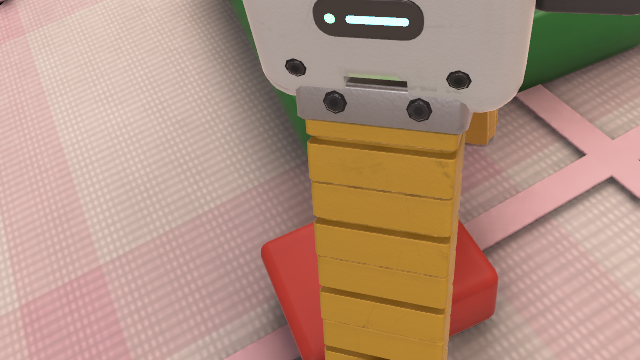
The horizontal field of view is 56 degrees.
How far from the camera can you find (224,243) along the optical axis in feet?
0.97

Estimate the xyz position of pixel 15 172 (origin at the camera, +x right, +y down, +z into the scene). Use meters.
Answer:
(-0.179, -0.004, 0.356)

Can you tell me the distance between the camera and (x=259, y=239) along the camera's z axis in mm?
295

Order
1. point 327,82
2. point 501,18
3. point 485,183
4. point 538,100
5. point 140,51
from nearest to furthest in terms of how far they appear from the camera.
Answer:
point 501,18 < point 327,82 < point 485,183 < point 538,100 < point 140,51

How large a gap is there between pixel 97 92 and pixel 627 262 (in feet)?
1.04

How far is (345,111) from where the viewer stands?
4.66 inches

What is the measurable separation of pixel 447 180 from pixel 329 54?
3.4 centimetres

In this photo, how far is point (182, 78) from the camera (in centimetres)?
38.5

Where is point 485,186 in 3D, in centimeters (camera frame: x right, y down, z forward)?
(8.0, 0.3, 29.2)

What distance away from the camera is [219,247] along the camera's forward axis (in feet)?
0.97

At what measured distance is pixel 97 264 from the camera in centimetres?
30.2

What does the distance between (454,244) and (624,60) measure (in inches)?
9.76

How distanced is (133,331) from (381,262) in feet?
0.58

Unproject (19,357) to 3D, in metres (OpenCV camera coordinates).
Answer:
(-0.137, 0.081, 0.276)

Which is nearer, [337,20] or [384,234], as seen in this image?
[337,20]

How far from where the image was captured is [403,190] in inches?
4.89

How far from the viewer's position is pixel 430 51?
0.10m

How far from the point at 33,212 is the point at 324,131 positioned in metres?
0.26

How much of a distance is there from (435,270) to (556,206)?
0.16 metres

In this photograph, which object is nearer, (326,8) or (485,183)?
(326,8)

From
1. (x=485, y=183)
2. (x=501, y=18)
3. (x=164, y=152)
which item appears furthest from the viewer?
(x=164, y=152)

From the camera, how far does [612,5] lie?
11.6 cm

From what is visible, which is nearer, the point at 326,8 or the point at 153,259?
the point at 326,8
